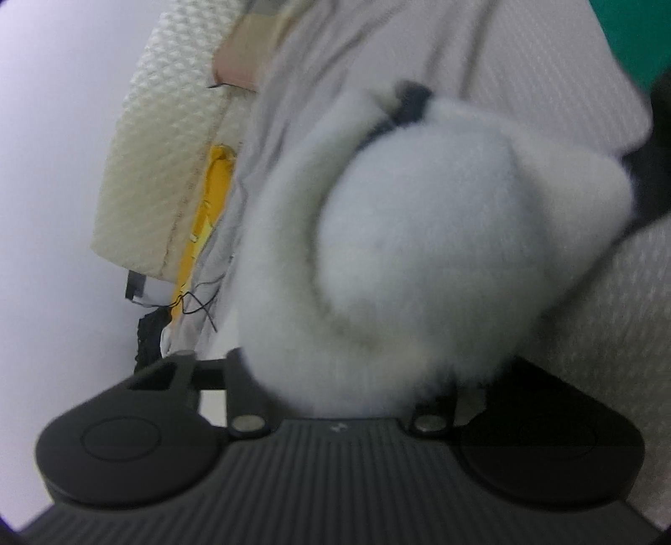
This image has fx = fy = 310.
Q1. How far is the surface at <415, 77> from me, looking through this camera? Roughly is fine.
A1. It's 21 cm away.

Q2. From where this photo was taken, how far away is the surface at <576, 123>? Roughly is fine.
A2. It's about 9 cm away.

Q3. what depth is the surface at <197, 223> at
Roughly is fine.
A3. It's about 94 cm away.

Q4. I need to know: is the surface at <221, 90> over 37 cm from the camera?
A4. yes

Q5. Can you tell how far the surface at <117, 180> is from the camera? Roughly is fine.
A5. It's about 91 cm away.

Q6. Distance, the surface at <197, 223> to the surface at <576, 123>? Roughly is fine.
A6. About 103 cm.

